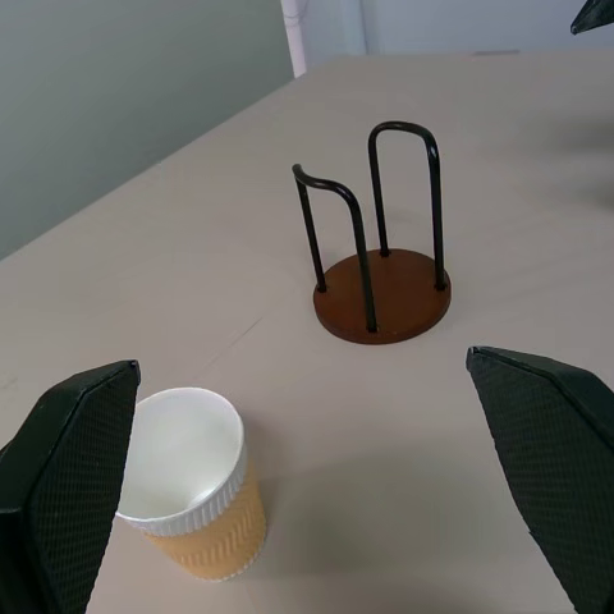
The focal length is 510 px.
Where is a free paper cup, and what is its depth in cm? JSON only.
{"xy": [219, 518], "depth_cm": 22.6}
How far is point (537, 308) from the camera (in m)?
0.34
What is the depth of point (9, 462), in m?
0.07
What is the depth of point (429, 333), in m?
0.35
